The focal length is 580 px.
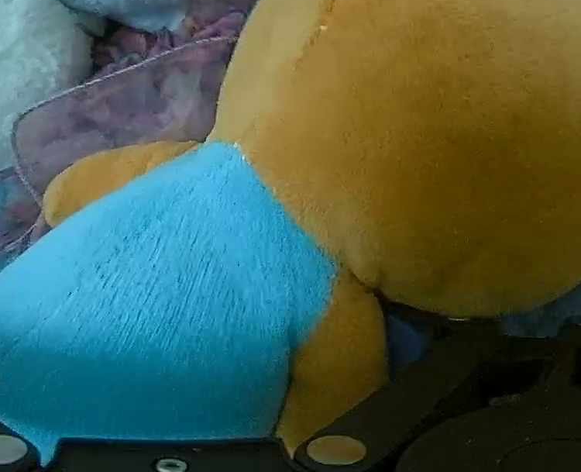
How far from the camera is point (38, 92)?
18.5 cm

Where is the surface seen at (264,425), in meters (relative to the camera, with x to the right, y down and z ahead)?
(-0.003, 0.035, 0.100)

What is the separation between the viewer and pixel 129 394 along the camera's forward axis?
0.094 meters

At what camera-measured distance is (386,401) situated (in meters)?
0.076

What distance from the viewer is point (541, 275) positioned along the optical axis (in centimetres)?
10.8

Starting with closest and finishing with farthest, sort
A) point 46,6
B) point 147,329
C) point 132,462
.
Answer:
1. point 132,462
2. point 147,329
3. point 46,6

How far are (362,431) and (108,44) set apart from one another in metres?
0.192

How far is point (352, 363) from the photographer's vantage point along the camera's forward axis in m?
0.104

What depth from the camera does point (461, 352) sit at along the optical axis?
8.9 cm

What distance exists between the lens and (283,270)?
0.103 meters

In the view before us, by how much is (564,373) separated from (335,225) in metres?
0.050

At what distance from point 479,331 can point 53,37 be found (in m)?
0.169

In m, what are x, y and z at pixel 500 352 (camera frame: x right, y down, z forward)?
(0.036, 0.020, 0.090)

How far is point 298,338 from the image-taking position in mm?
103

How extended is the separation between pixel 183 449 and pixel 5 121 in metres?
0.165

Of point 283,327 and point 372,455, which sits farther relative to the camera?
point 283,327

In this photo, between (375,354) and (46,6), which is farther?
(46,6)

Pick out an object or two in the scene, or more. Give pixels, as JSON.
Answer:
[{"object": "brown teddy bear", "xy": [442, 118]}, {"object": "purple patterned cloth", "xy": [111, 109]}]
